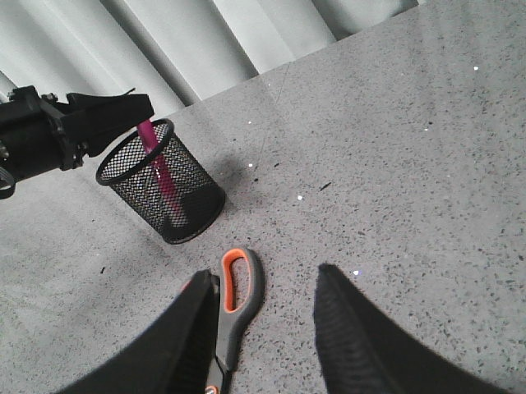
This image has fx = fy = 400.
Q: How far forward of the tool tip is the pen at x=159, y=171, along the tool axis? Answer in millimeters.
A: approximately 259 mm
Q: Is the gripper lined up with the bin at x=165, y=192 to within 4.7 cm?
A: no
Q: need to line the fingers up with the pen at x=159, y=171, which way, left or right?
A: left
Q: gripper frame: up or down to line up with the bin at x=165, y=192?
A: down
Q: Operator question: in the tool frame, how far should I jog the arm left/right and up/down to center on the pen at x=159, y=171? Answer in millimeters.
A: left: 96 mm and down: 46 mm
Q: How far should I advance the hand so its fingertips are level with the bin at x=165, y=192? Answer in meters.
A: approximately 0.263 m
